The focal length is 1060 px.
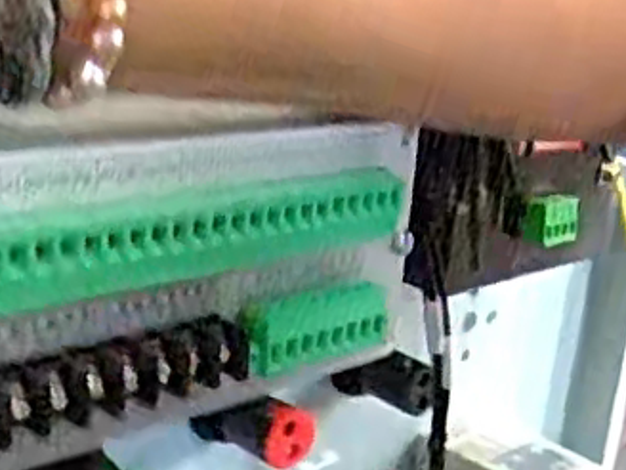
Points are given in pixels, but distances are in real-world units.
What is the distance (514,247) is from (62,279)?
202 millimetres

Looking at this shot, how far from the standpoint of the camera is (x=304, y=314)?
0.264m

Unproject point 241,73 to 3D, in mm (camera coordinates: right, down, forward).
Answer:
(-15, -34, 230)

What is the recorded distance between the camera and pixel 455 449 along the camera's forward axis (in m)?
0.456

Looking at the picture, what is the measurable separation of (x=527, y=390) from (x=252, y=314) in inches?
10.16

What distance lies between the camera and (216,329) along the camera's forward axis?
251mm

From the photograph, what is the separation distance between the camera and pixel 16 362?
0.725 ft

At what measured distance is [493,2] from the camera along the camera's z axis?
0.242 metres

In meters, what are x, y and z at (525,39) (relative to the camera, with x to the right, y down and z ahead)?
(0.050, -0.046, 0.249)

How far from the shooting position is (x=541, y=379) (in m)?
0.482

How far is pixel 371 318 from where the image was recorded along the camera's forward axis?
27.7 centimetres

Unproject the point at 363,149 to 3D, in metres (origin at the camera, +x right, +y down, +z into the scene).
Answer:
(0.013, -0.022, 0.274)

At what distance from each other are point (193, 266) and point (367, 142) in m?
0.067

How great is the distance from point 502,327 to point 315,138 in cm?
24.6

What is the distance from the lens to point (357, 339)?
277mm

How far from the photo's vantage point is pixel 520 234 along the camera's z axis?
0.373 m

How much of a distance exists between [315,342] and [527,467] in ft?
0.701
